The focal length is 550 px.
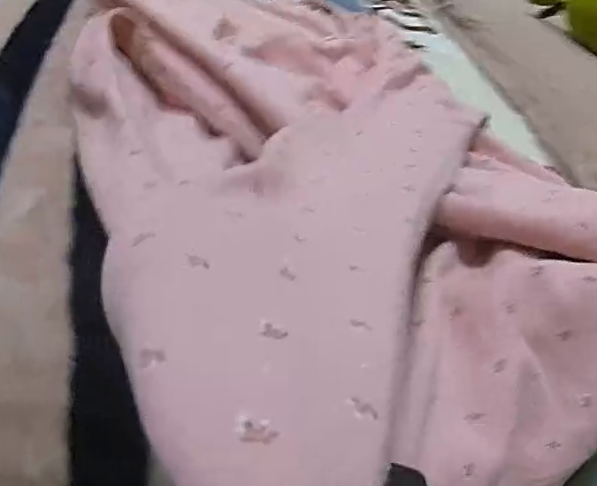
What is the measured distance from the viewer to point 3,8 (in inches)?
14.07

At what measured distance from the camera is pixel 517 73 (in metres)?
0.561

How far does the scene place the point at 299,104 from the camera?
23.3 centimetres

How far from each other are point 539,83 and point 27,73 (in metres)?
0.494

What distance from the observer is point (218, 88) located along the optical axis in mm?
238

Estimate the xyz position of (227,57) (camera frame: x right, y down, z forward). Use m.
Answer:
(-0.034, -0.088, 0.246)

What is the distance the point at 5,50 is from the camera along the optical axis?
311 mm

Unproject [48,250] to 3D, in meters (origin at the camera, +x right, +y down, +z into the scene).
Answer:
(-0.104, 0.002, 0.208)

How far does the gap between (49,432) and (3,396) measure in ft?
0.070

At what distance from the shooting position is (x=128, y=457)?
6.80 inches

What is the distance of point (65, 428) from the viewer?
17.0 cm

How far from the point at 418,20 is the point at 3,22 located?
539 millimetres

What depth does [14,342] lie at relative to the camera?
17.6cm

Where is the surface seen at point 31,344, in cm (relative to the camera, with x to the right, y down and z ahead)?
(-9.7, 3.5, 17.7)

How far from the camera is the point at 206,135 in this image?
0.228 m

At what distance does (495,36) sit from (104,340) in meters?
0.611
